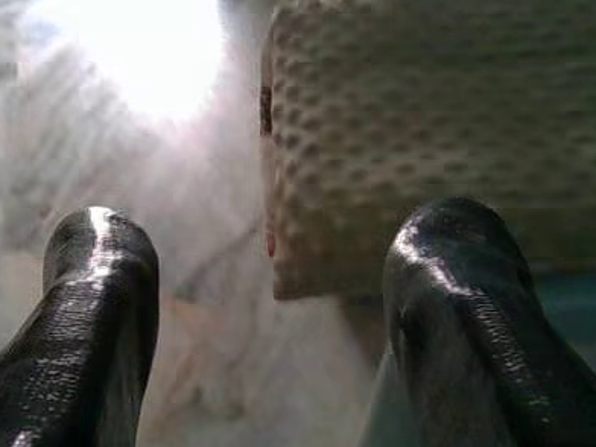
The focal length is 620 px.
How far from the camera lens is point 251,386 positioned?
0.683 m

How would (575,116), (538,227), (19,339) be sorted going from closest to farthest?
(19,339), (538,227), (575,116)

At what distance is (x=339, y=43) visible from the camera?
463mm

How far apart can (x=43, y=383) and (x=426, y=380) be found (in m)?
0.050

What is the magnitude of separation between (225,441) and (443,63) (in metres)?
0.428

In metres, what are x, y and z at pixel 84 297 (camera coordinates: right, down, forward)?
(-0.026, 0.009, 0.074)

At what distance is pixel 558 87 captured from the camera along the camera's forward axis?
16.66 inches

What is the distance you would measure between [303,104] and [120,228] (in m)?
0.347

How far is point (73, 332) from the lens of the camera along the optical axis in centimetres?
6.7

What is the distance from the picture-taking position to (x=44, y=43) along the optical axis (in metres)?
1.237

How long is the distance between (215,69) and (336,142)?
2.494 ft

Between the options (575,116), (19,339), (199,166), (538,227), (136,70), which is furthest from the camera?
(136,70)

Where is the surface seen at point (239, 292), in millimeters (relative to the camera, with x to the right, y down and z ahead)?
(-73, 87, 773)

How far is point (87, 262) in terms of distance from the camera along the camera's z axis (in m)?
0.083

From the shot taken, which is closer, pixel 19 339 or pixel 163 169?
pixel 19 339

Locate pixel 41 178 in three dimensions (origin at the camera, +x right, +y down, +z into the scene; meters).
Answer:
(-0.402, -0.070, 0.942)

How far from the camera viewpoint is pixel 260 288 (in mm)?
777

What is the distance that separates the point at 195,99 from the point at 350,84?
656mm

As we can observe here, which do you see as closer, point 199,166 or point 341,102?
point 341,102

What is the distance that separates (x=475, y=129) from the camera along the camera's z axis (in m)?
0.401

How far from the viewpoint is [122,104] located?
1059 millimetres

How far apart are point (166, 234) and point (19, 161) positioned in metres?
0.322

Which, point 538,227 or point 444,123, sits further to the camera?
point 444,123
